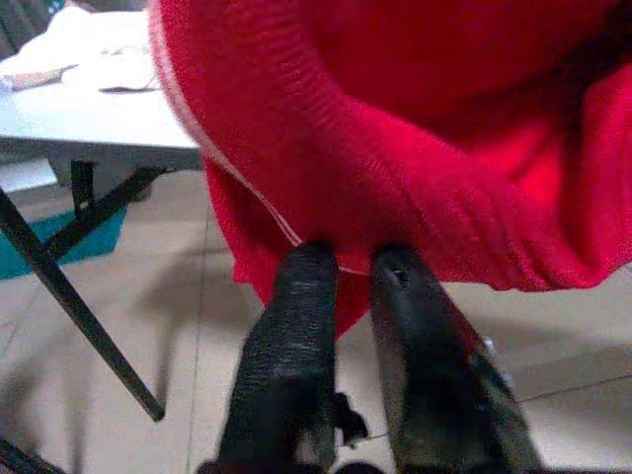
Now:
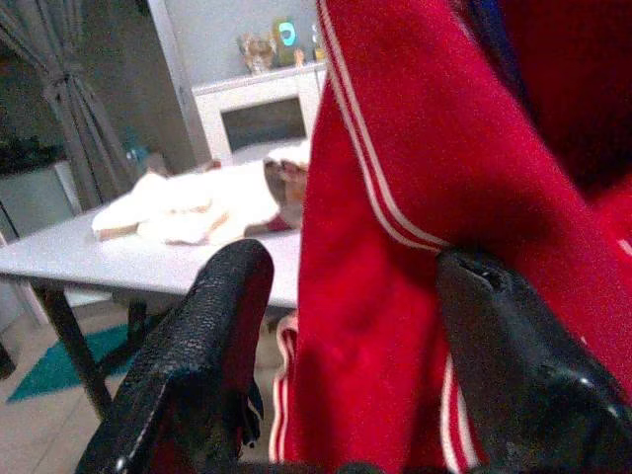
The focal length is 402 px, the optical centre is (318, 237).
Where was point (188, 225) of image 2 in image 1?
[128, 68]
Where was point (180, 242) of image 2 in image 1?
[119, 88]
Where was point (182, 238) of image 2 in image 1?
[122, 84]
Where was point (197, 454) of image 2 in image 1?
on the gripper
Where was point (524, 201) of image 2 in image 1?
moved
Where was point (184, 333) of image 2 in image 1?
on the gripper
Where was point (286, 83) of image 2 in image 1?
out of view
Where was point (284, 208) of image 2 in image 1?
hidden
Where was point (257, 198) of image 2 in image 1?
hidden
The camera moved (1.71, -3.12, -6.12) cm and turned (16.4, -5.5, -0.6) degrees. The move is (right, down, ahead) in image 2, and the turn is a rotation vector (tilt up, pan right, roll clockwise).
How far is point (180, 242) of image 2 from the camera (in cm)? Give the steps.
In image 1: (119, 88)
Lens distortion: small
Corrected for the turn = (119, 88) rotated by (-16.4, 5.5, 0.6) degrees = (176, 211)
Shift in y = 211 - 242 = -31 px
Pixels from centre = 211 - 237 = -26 px
Depth = (focal length × move down - pixels from centre × move ahead) / shift = (402 × (-3.12) - (-26) × (-6.12)) / (-31) = (-1254.24 - 159.12) / (-31) = -1413.36 / (-31) = 45.6 cm
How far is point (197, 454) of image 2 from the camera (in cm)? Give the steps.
In image 1: it moves with the camera, so can't triangulate
Estimated depth ≈ 6.0 cm
